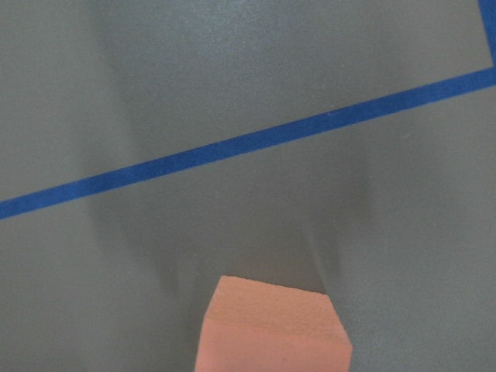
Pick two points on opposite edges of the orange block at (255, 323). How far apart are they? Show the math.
Real size ~ 6.1 cm
Edges: (202, 323), (342, 323)
Size in the image = 342 - 202 = 140 px
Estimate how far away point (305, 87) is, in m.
0.199
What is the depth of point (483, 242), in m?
0.198
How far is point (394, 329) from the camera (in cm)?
20.3
